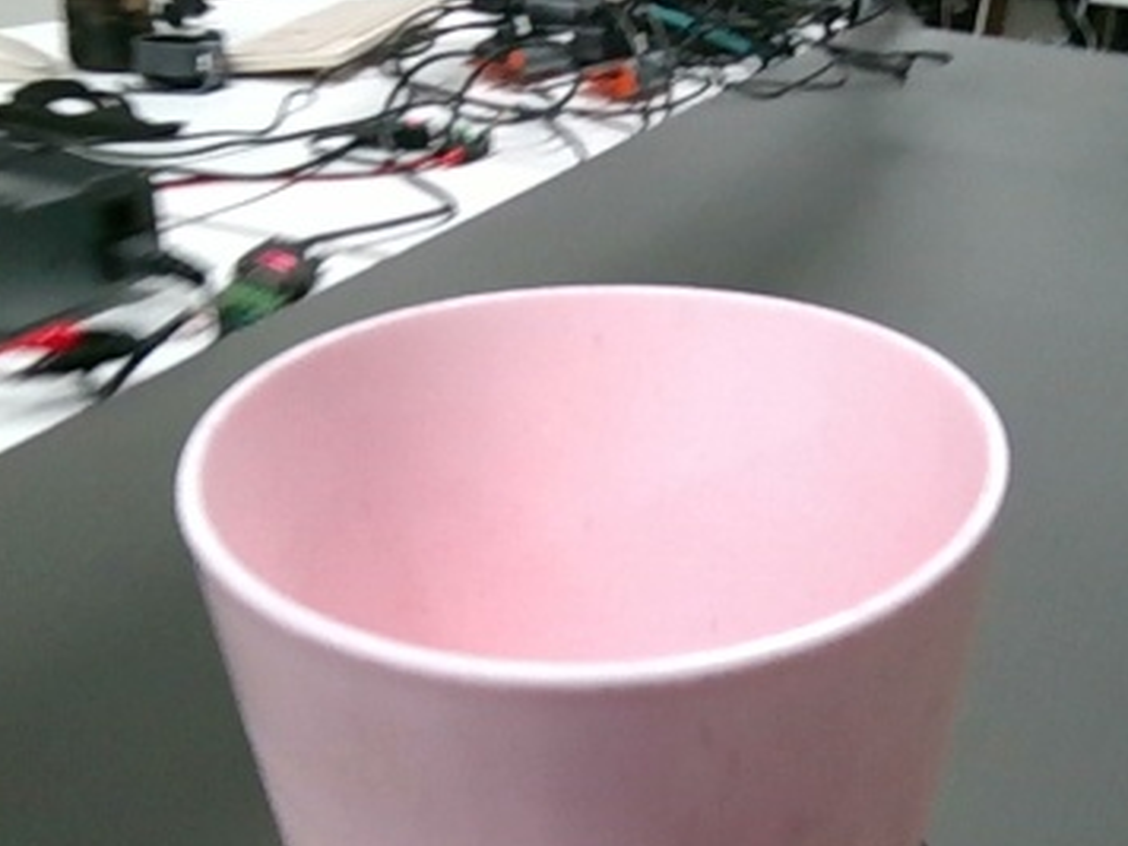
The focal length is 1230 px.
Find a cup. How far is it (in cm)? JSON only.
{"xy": [603, 666], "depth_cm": 7.6}
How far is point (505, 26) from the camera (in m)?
1.169
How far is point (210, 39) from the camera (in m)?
1.007
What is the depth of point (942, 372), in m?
0.114
